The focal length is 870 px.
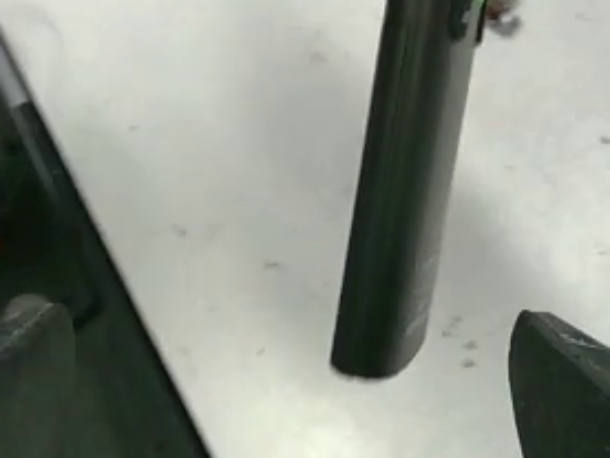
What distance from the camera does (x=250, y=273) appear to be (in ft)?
1.31

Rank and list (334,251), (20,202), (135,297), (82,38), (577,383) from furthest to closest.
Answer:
1. (82,38)
2. (20,202)
3. (135,297)
4. (334,251)
5. (577,383)

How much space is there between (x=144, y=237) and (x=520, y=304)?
183 mm

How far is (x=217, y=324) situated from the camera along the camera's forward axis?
15.60 inches

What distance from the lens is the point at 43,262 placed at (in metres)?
0.43

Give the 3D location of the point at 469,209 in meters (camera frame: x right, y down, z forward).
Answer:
(0.070, -0.008, 0.370)

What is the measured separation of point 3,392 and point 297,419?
263 millimetres

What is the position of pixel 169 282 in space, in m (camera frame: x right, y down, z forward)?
(-0.064, 0.025, 0.413)

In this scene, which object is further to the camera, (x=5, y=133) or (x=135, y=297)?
(x=5, y=133)

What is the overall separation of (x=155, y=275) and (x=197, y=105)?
8.9 centimetres

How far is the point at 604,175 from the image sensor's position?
0.35 meters

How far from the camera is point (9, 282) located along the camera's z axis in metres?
0.44

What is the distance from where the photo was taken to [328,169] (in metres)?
0.40

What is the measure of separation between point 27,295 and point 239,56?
0.16 meters

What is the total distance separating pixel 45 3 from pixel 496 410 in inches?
13.39

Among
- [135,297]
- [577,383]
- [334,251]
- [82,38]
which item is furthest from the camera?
[82,38]

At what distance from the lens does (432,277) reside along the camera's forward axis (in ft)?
0.50

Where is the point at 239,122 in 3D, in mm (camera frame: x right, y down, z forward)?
(-32, -52, 425)

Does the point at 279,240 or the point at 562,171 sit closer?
the point at 562,171

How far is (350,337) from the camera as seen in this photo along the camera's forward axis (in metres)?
0.15

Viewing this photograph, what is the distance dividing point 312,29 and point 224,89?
5.3 centimetres

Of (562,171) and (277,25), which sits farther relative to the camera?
(277,25)

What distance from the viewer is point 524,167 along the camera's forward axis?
0.37 metres
